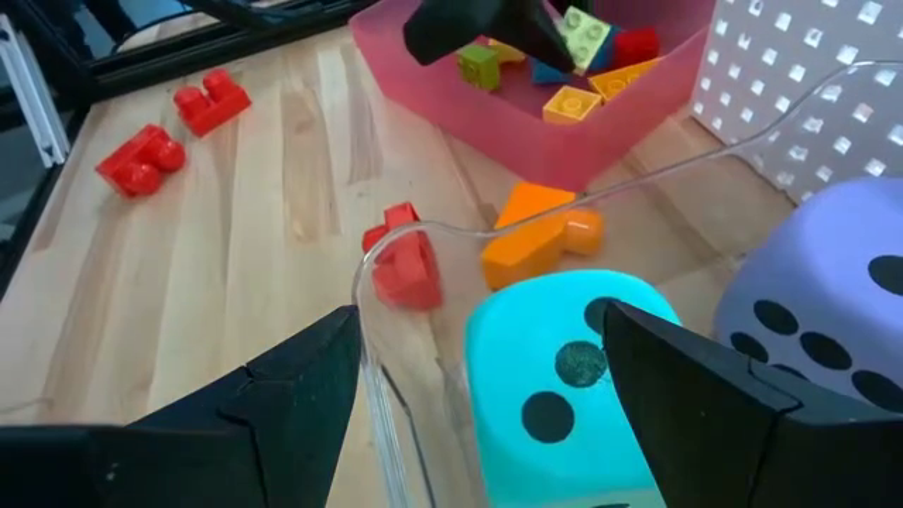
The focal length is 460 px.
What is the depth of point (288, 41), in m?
0.543
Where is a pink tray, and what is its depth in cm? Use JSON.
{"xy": [556, 155], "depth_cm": 29.1}
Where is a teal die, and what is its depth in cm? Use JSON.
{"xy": [556, 442], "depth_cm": 14.8}
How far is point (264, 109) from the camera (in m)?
0.462
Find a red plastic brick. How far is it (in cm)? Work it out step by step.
Location: (208, 110)
Edge pixels: (181, 118), (238, 86)
Size in pixels = √((238 − 181)² + (118 − 86)²) = 65 px
Real size ≈ 6.2 cm
Distance from the camera = focal length × real size ÷ size in pixels = 460 × 6.2 ÷ 65 = 43.9 cm
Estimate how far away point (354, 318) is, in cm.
10.1
